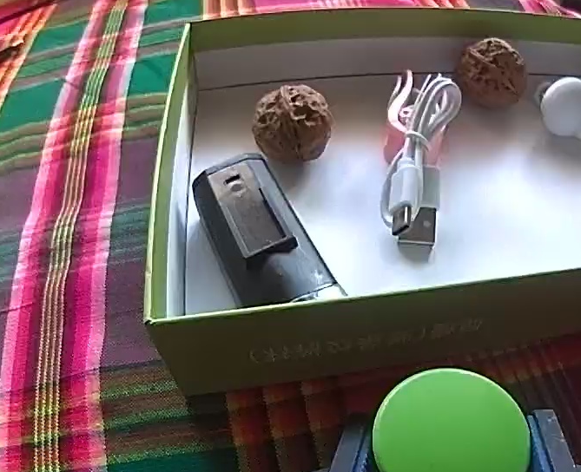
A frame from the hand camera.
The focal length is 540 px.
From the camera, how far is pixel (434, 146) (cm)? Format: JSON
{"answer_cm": 18.7}
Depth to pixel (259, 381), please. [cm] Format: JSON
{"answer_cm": 13.7}
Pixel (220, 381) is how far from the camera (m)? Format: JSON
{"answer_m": 0.134}
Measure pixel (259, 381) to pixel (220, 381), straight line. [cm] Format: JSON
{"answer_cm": 1.0}
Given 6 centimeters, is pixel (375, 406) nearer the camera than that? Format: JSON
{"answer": false}
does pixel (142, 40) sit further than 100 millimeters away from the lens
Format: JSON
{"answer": true}
